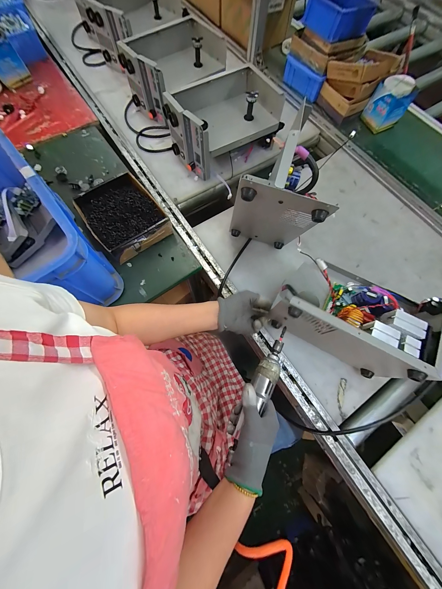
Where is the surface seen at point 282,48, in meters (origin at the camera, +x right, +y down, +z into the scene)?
(0.258, -1.030, 0.872)

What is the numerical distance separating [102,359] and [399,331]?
18.31 inches

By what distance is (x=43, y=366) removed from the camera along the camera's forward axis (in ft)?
0.589

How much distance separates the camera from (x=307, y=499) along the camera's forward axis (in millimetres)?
934

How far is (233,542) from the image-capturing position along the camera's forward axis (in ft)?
0.871

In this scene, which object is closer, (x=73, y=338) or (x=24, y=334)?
(x=24, y=334)

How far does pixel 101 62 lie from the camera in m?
0.792

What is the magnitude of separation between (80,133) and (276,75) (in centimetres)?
79.1

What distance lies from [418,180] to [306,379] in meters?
0.728

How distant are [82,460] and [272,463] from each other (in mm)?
1200

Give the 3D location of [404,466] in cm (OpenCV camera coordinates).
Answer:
(36.8, 34.4, 41.7)

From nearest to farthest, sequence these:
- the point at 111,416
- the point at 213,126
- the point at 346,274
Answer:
the point at 111,416
the point at 346,274
the point at 213,126

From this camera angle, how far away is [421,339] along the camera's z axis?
0.360m

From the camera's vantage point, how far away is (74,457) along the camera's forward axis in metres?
0.163

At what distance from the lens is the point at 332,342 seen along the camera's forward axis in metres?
0.486

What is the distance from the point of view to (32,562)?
0.121 m

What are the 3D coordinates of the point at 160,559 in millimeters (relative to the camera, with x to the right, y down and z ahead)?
(-50, 216, 170)

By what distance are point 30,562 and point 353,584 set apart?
0.744 metres

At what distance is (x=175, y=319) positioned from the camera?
39.1 centimetres

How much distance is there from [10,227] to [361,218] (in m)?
0.897

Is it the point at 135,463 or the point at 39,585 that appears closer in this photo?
the point at 39,585

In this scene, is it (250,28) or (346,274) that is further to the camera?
(250,28)

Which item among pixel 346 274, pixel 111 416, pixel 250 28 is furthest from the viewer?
pixel 250 28
